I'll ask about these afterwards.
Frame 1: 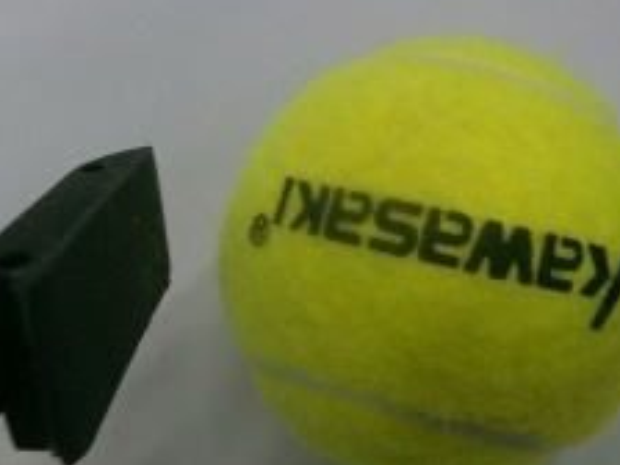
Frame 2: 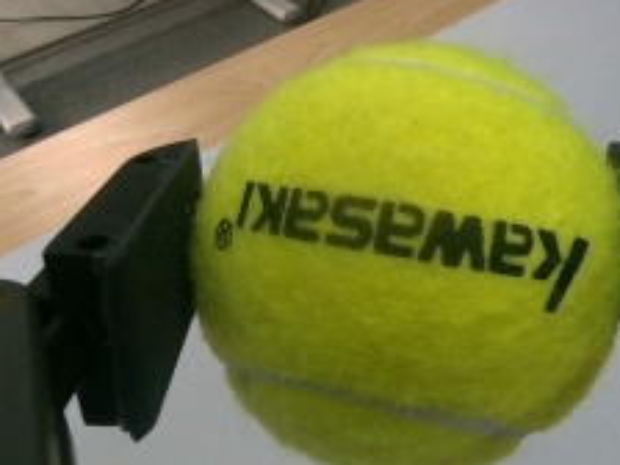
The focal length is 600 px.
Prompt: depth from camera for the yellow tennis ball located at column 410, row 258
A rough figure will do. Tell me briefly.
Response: The camera is 0.08m from the yellow tennis ball located at column 410, row 258.

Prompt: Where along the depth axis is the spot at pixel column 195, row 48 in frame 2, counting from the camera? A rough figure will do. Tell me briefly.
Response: I'd estimate 1.70m.

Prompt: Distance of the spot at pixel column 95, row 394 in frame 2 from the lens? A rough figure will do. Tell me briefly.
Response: Estimated at 0.08m.

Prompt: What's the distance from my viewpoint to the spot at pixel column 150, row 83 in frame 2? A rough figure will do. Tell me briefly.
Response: It's roughly 1.58m from the lens.

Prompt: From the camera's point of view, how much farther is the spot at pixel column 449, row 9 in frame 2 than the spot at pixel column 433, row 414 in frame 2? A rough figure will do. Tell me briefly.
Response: About 0.43m further away.

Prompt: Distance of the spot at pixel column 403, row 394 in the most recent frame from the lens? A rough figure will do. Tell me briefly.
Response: Estimated at 0.08m.

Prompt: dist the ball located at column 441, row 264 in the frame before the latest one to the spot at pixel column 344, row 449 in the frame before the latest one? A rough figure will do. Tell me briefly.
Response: Estimated: 0.03m.

